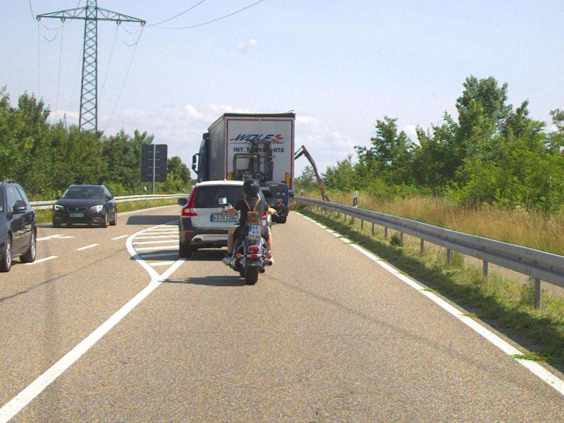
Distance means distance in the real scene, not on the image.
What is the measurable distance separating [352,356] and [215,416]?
3332 millimetres

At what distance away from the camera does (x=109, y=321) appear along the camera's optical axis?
15.4 meters

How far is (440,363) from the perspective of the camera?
12.0 m

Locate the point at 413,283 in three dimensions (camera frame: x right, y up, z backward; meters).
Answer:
(1.95, -1.06, -21.52)

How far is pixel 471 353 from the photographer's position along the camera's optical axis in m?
12.7

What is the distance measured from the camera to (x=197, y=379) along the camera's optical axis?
11.1m

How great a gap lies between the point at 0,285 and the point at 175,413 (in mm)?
11338

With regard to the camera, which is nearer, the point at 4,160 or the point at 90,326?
the point at 90,326

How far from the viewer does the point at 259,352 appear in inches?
499

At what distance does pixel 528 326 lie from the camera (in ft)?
48.2

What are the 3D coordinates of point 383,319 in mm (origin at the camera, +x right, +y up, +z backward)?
(1108, -1167, -15828)

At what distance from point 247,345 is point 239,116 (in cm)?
3899

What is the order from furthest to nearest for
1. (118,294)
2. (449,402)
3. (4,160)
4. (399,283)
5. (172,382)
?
1. (4,160)
2. (399,283)
3. (118,294)
4. (172,382)
5. (449,402)

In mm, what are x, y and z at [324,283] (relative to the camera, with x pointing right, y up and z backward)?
(627, -1042, -21292)

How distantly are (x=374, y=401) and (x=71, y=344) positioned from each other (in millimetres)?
4204

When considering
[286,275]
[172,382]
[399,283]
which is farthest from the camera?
[286,275]

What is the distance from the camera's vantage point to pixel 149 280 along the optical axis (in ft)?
71.3

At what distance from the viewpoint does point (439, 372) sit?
11.5 m

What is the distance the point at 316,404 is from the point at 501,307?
24.4ft

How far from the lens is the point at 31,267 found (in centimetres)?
2470

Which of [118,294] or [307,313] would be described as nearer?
[307,313]

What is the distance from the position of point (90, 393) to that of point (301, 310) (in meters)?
6.67
